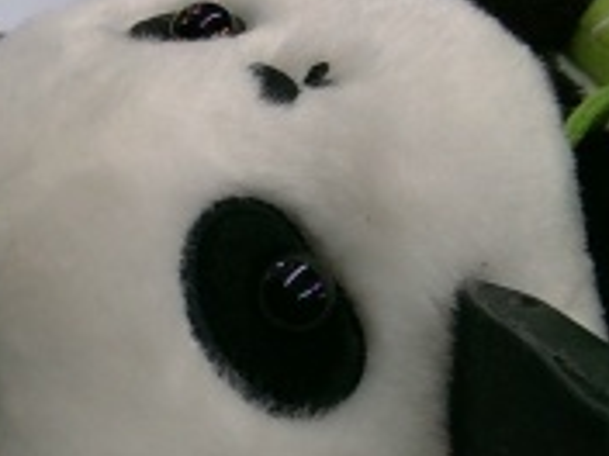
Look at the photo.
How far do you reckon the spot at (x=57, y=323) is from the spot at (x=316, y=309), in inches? 1.4
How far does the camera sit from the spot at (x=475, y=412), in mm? 91
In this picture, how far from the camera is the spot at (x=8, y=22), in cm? 26.2
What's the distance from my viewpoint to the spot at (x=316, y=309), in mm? 106
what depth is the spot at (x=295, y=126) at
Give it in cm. 11.2
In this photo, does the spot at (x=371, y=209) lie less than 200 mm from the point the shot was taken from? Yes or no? yes
